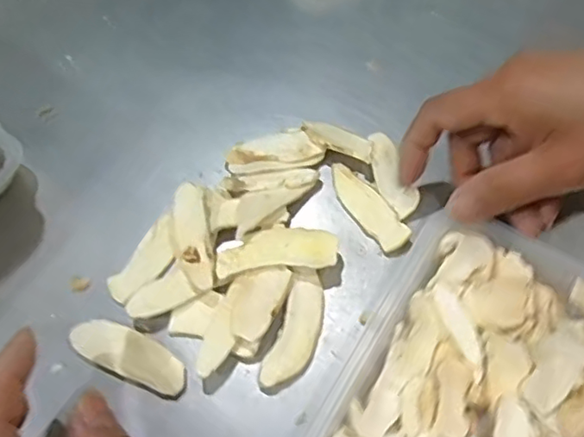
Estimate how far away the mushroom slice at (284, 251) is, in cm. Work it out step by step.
Edges: (216, 259), (337, 242)
Real size ≈ 6.6 cm
Size in pixels = √((337 − 216)² + (259 − 242)²) = 122 px
Focal length ≈ 580 px
Distance from the camera = focal length × real size ÷ size in pixels = 580 × 6.6 ÷ 122 = 31.4 cm
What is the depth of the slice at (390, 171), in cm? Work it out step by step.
Edges: (369, 135), (411, 215)
Real size ≈ 5.4 cm
Size in pixels = √((411 − 369)² + (215 − 135)²) = 90 px
Distance from the camera = focal length × real size ÷ size in pixels = 580 × 5.4 ÷ 90 = 34.8 cm
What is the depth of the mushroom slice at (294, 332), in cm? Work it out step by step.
Edges: (315, 274), (270, 391)
Real size ≈ 6.4 cm
Size in pixels = √((315 − 270)² + (391 − 274)²) = 125 px
Distance from the camera = focal length × real size ÷ size in pixels = 580 × 6.4 ÷ 125 = 29.7 cm
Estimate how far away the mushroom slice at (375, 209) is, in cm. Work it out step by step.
Edges: (331, 165), (403, 247)
Real size ≈ 6.3 cm
Size in pixels = √((403 − 331)² + (247 − 165)²) = 109 px
Distance from the camera = focal length × real size ÷ size in pixels = 580 × 6.3 ÷ 109 = 33.5 cm
